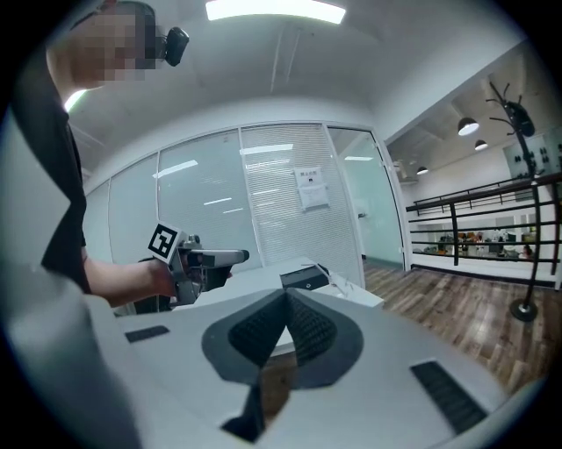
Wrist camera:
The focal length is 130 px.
Input: How far is the surface at (264, 100) from me, looking through this camera (centimetres)?
Output: 146
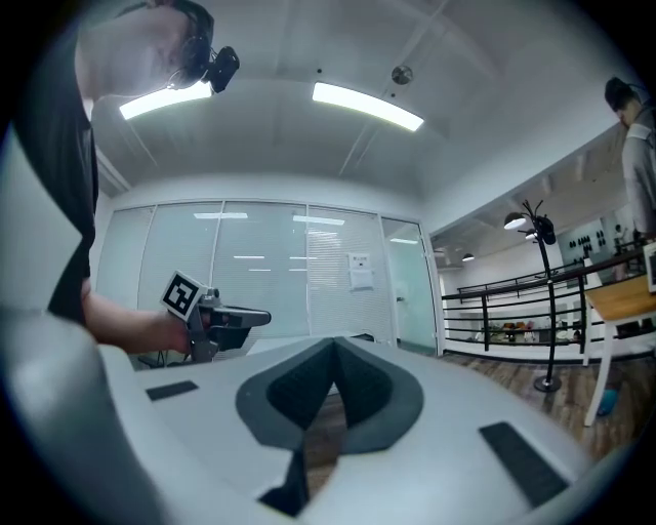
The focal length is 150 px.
Input: How far is the surface at (333, 136) from me, looking through this camera (centimetres)?
Output: 219
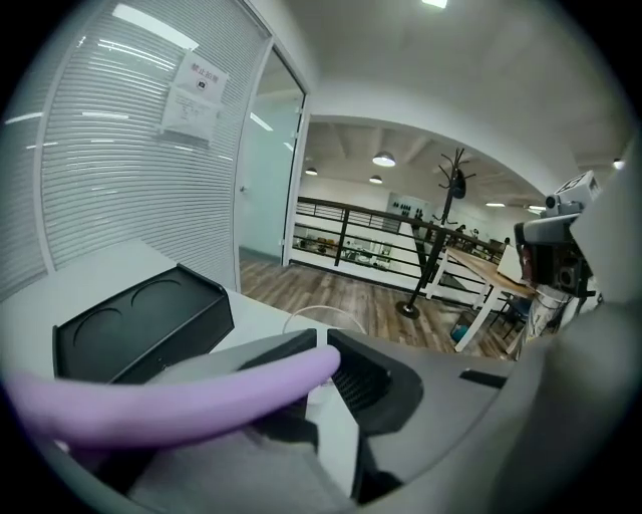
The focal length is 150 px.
Input: How far is the surface at (423, 298) from me, looking through this camera (centimetres)?
Output: 186
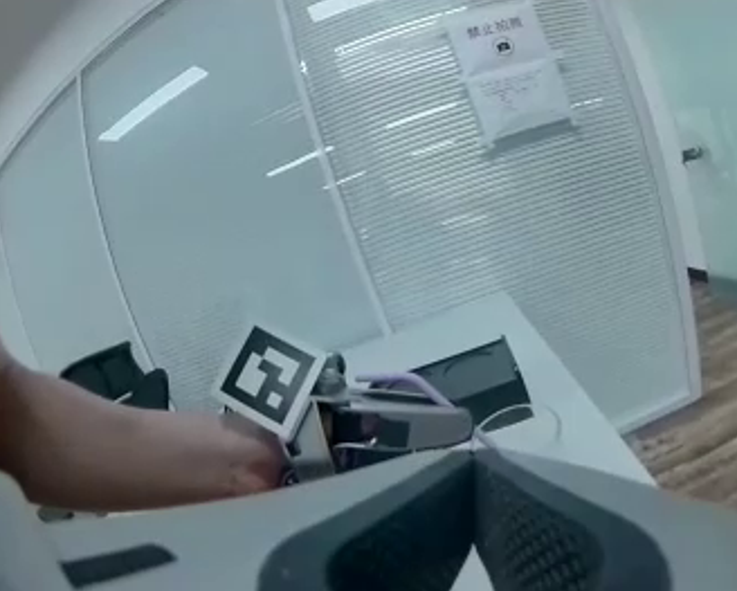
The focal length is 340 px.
Input: How far is the surface at (616, 317) from me, looking through this camera (centimetres)?
Output: 102
